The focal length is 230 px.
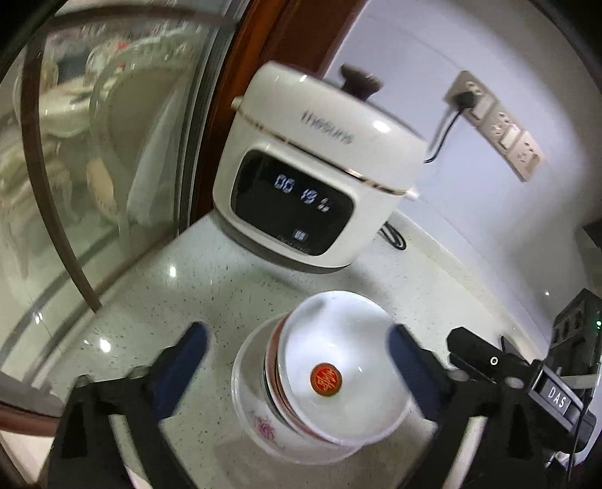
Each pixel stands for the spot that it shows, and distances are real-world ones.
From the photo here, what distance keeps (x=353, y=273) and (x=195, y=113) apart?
1.253 ft

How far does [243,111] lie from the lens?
18.0 cm

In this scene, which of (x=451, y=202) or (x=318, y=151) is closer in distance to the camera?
(x=318, y=151)

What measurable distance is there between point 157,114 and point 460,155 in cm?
53.7

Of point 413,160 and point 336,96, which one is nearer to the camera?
point 336,96

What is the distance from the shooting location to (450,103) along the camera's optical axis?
0.281 m

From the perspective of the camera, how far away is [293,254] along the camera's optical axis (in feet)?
0.806

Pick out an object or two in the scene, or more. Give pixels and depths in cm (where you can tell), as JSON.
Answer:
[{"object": "rice cooker", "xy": [312, 169], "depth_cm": 18.3}, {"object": "glass cabinet door", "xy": [94, 151]}, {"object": "red seal", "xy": [326, 380]}, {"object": "speckled worktop", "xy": [181, 286], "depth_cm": 20.1}]

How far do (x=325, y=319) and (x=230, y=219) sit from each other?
0.147 metres

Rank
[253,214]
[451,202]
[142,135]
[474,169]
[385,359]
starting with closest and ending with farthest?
[385,359] < [253,214] < [142,135] < [474,169] < [451,202]

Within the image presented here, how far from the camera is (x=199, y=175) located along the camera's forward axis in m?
0.413

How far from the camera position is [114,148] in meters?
0.227

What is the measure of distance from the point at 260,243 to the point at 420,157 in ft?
0.601

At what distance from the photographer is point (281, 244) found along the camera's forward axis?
9.40 inches

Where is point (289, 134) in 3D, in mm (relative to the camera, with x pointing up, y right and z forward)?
(99, -7, 169)

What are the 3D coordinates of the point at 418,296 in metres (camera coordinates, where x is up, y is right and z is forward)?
(-0.066, 0.194, 0.333)

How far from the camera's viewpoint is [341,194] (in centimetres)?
19.2

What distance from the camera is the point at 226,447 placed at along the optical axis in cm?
12.8
